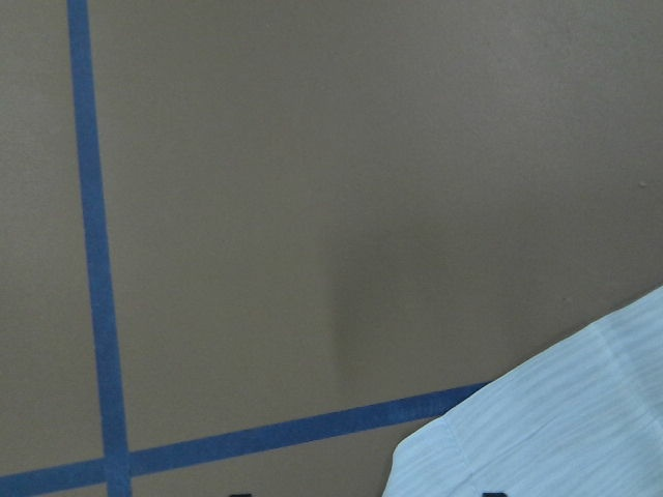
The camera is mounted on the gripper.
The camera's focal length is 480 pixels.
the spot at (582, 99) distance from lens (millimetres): 242
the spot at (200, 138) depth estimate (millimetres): 230
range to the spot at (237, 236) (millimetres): 222
